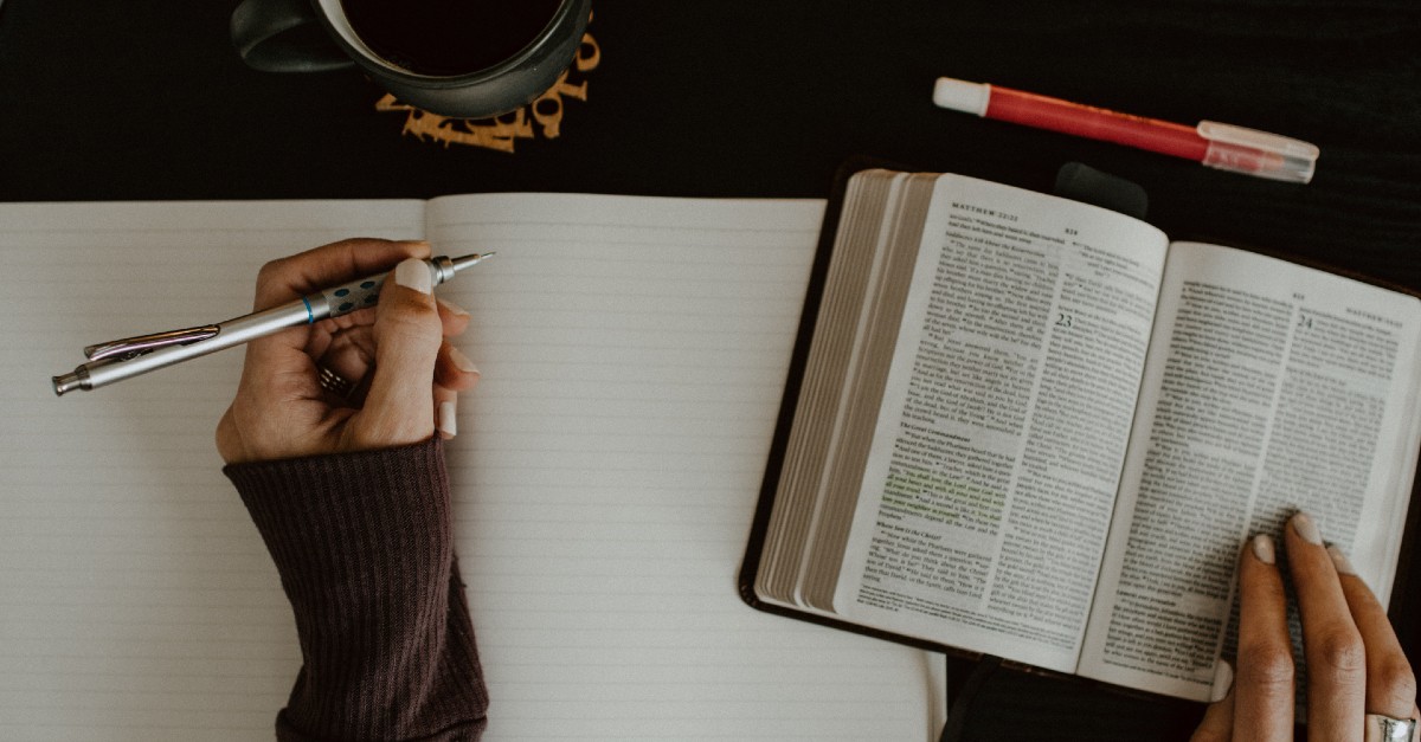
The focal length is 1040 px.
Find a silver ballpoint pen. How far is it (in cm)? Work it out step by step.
Pixel: (233, 330)
Endpoints: (55, 381), (489, 253)
Span in the image = sqrt((489 - 55)^2 + (381 - 253)^2) = 452 px
Physical span ≈ 13.8 cm
Distance = focal length * physical span / span in the image = 1040 * 13.8 / 452 = 31.8 cm
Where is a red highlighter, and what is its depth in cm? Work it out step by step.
Pixel: (1137, 131)
Endpoints: (932, 91), (1313, 165)
Span in the image = sqrt((1313 - 932)^2 + (165 - 91)^2) = 388 px
Physical span ≈ 13.8 cm
Distance = focal length * physical span / span in the image = 1040 * 13.8 / 388 = 37.0 cm
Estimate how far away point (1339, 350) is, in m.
0.366
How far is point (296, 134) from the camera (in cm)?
37.8
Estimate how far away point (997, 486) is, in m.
0.354
